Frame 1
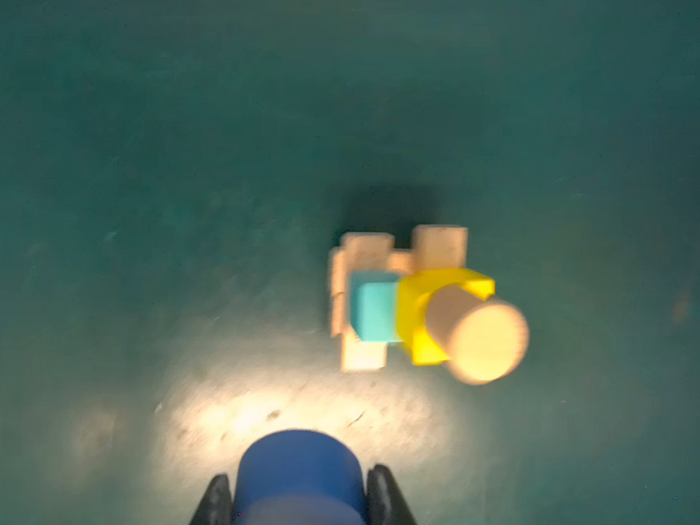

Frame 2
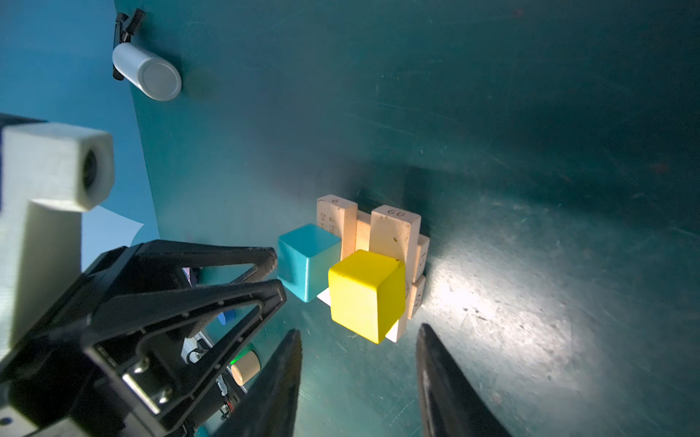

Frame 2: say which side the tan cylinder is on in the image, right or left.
left

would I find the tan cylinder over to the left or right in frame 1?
right

